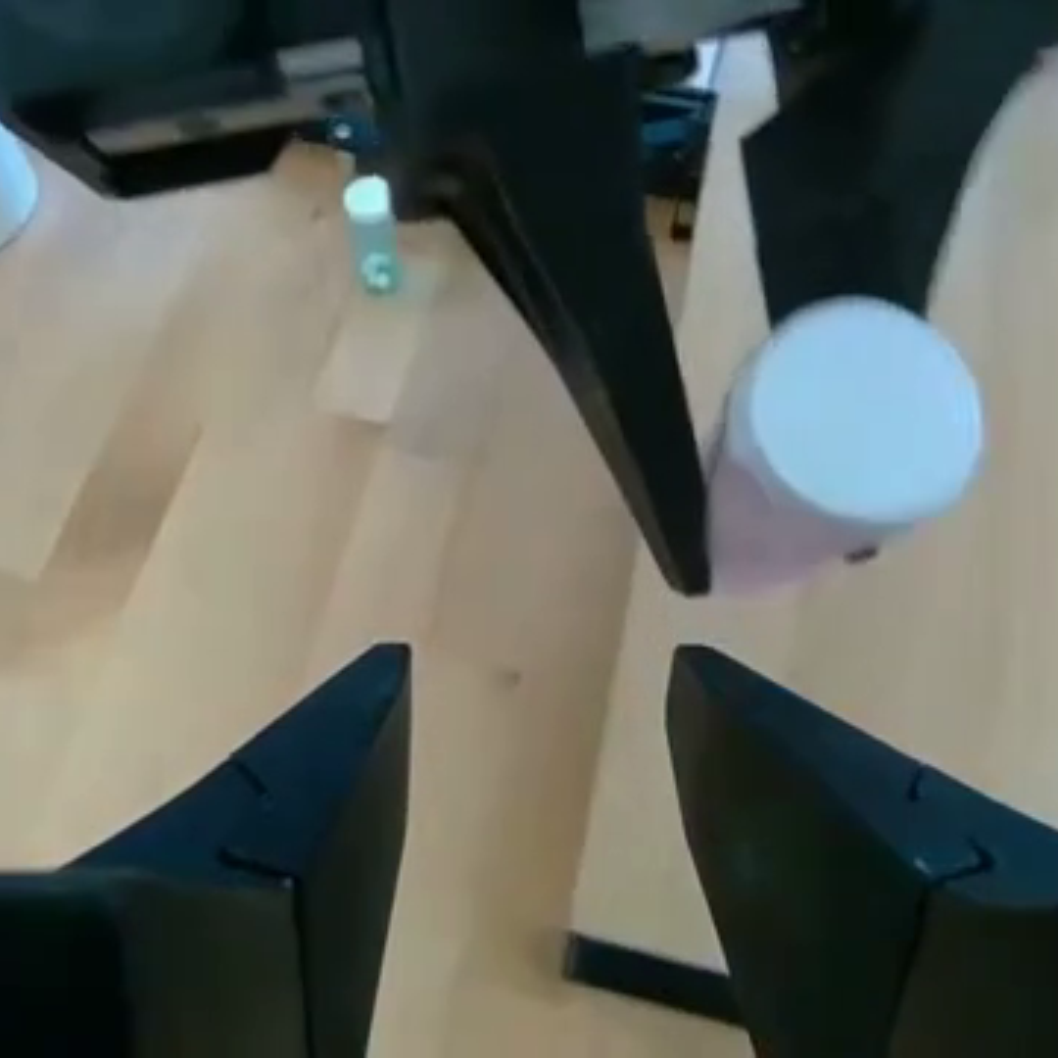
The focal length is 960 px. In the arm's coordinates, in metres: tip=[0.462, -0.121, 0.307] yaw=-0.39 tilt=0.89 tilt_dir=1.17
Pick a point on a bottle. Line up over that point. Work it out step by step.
Bottle: pixel (841, 442)
Where the gripper would land: (468, 988)
Offset right in the image ~ 0.034 m
Offset up in the image ~ 0.026 m
Image right, in the arm's axes = (cos(yaw), sin(yaw)) = (cos(-0.39), sin(-0.39)) = (0.925, -0.380)
Image up, in the arm's axes = (-sin(yaw), cos(yaw)) = (0.380, 0.925)
Move = offset right * image right + offset up * image up = 0.034 * (0.925, -0.380) + 0.026 * (0.380, 0.925) = (0.041, 0.011) m
Target = tip + move = (0.462, -0.121) + (0.041, 0.011) = (0.503, -0.110) m
Distance to move = sqrt(0.041**2 + 0.011**2) = 0.042 m
Lined up already (within 0.02 m)? 0.042 >= 0.02, so no
